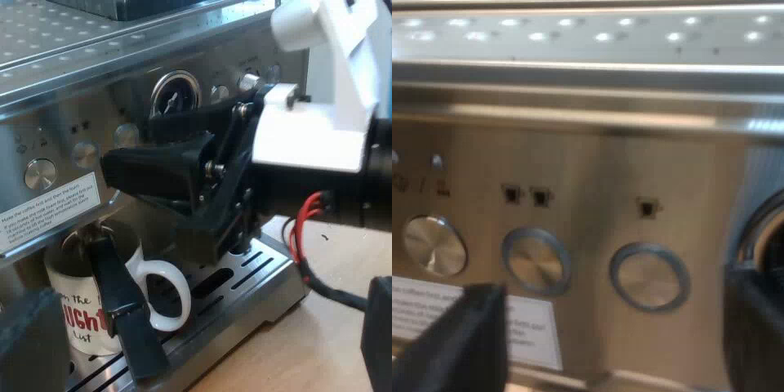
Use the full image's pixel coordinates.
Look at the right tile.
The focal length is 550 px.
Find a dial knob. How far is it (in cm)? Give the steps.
Pixel: (434, 244)
Opposite edges: (412, 219), (458, 273)
Size in the image = √((458 − 412)² + (273 − 219)²) = 71 px
Real size ≈ 1.9 cm
Depth = focal length × real size / size in the image = 550 × 1.9 / 71 = 14.7 cm
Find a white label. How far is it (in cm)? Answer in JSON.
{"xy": [399, 306], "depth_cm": 16.6}
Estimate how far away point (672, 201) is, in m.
0.119
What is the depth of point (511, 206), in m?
0.134
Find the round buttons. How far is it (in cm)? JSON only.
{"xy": [537, 259], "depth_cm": 13.9}
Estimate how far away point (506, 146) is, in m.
0.126
